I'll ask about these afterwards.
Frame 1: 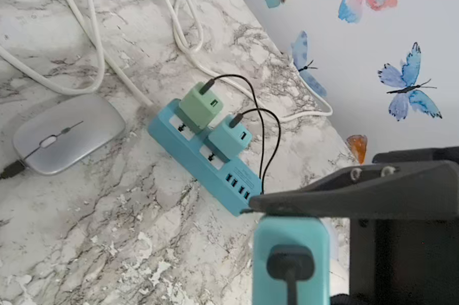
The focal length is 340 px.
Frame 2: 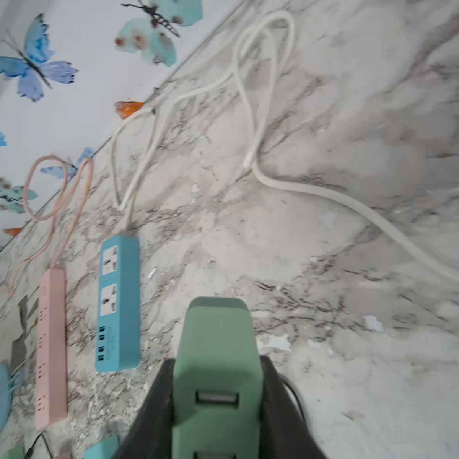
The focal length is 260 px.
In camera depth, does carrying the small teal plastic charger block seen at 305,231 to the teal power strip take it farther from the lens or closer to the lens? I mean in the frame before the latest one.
farther
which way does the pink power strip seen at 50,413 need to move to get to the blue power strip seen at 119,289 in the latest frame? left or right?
right
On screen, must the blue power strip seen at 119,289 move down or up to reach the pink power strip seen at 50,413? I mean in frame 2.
down
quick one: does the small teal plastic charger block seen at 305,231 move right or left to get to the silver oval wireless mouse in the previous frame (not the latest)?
left
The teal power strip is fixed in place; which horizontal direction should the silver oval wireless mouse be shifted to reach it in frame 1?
right
